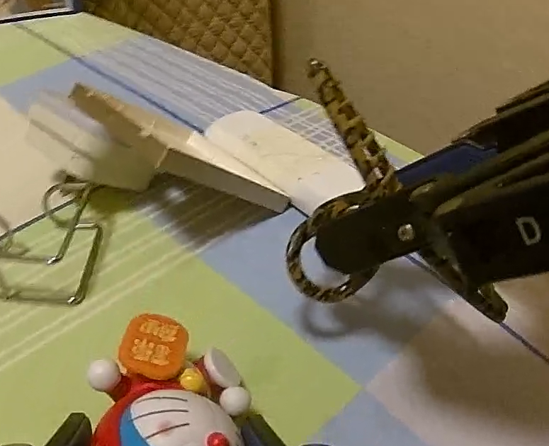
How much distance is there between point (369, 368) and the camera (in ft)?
0.659

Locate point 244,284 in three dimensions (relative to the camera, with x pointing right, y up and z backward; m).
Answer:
(-0.013, -0.027, -0.230)

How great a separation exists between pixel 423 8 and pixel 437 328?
2.191 ft

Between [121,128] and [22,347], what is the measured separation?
4.01 inches

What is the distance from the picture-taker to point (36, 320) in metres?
0.202

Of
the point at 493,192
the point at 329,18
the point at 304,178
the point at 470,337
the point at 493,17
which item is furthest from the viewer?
the point at 329,18

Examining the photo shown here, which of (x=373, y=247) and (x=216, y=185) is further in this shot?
(x=216, y=185)

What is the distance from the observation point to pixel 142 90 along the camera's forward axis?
1.203 feet

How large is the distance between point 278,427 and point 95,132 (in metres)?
0.147

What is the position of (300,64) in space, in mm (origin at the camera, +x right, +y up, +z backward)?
(55, 297, -962)

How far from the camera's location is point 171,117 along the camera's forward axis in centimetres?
34.0

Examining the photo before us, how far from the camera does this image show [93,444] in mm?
123

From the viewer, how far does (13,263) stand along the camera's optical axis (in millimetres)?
227

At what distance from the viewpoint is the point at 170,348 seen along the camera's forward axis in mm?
148

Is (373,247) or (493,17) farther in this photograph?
(493,17)

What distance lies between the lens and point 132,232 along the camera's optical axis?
249 mm

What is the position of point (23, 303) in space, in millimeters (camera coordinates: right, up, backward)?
(-108, -34, -209)

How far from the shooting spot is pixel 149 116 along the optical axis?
0.864 ft

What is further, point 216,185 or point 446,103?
point 446,103

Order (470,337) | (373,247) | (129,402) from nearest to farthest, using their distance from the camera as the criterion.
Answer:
1. (129,402)
2. (373,247)
3. (470,337)

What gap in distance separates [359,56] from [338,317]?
2.415 feet

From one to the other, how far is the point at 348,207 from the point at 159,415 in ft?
0.291

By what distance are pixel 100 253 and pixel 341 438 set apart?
13.7 cm
